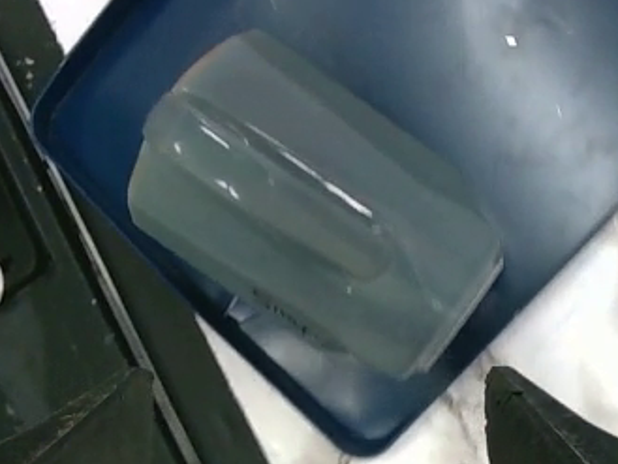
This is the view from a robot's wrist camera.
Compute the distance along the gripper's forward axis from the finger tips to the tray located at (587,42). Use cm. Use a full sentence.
In the gripper's forward direction, the gap from the tips to the tray located at (587,42) measures 16.7 cm.

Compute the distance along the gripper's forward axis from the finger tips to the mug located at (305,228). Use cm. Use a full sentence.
In the gripper's forward direction, the gap from the tips to the mug located at (305,228) measures 7.1 cm.

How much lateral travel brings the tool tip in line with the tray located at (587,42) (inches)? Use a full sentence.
Lining my fingers up with the tray located at (587,42) takes a sideways move of 3.8 in right.

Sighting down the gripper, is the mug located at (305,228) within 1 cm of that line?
no

